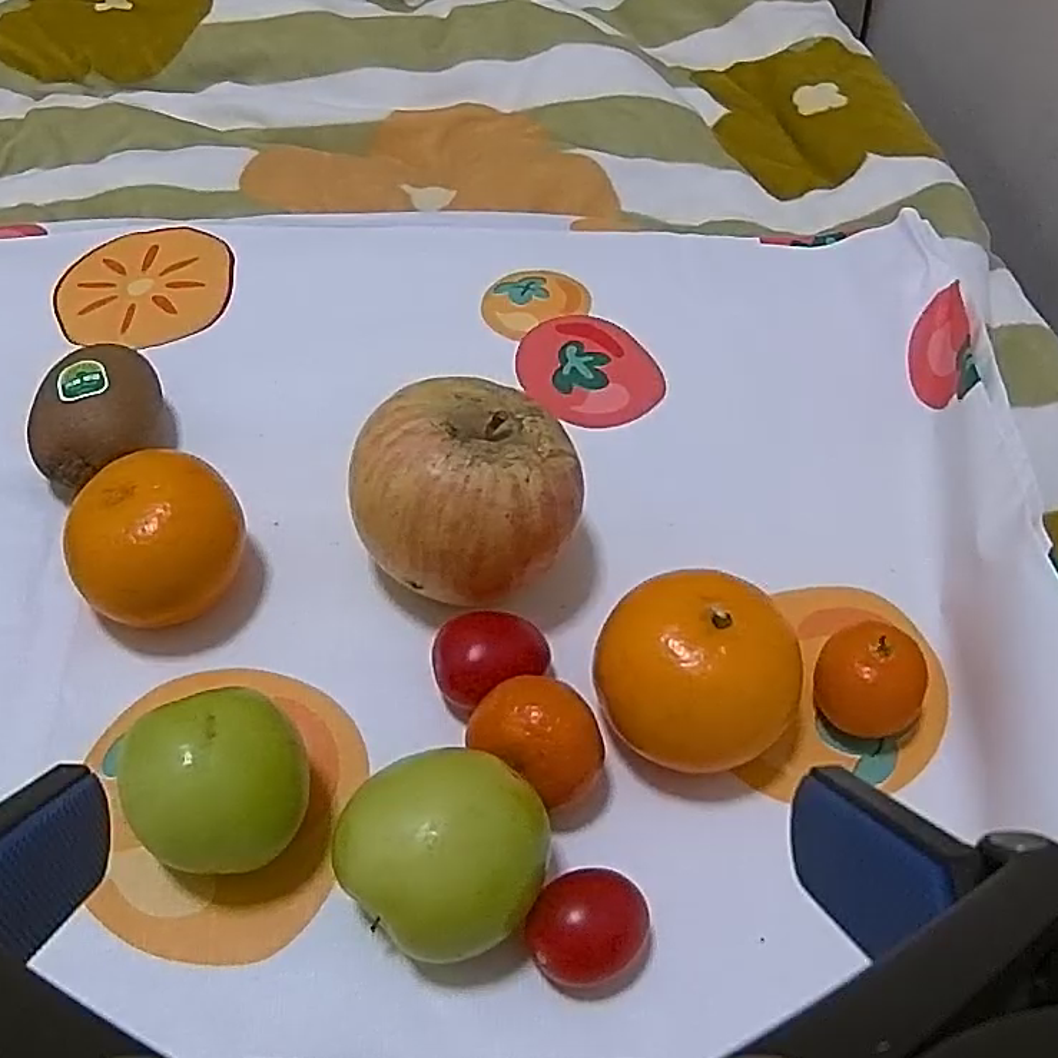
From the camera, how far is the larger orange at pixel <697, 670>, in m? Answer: about 0.290 m
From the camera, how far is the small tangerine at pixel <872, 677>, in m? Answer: about 0.308 m
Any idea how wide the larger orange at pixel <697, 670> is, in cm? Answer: about 6.1 cm
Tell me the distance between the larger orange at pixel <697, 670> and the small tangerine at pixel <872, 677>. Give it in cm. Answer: about 6.4 cm
